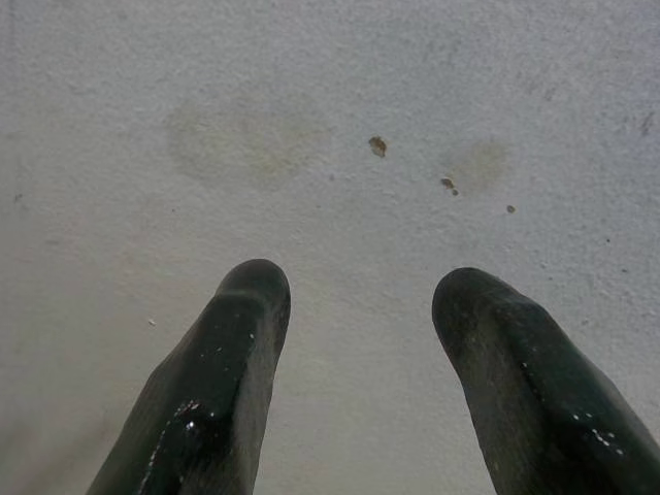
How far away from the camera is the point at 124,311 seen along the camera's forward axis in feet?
0.859

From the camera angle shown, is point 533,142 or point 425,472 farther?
point 425,472

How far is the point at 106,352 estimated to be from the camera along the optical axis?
28.5cm

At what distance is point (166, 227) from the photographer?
0.224m

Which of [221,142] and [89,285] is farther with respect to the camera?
[89,285]

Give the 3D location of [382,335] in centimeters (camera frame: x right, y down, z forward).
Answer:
(2.4, 4.5, 21.6)

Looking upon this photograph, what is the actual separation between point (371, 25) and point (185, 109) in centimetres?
9.2

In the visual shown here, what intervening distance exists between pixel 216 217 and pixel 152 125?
0.053m

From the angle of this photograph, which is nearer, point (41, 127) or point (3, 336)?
point (41, 127)

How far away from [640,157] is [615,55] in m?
0.038

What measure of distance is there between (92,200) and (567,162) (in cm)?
23.3

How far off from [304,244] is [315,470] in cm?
16.6

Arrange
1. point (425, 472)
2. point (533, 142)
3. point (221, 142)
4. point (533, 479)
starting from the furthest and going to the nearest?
1. point (425, 472)
2. point (221, 142)
3. point (533, 142)
4. point (533, 479)

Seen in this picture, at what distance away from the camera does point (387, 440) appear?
9.75 inches

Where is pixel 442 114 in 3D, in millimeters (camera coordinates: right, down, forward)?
(42, -52, 164)

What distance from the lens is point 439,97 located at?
161 millimetres

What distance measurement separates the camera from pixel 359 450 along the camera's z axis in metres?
0.258

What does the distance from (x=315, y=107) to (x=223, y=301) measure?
12.3cm

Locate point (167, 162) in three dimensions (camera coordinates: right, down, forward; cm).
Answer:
(-8.3, -4.3, 20.7)

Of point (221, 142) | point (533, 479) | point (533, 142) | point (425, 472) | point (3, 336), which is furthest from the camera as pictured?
point (3, 336)

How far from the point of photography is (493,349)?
0.075 metres

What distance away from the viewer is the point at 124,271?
0.246 meters

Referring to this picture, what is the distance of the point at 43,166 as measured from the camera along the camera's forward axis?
0.227 metres
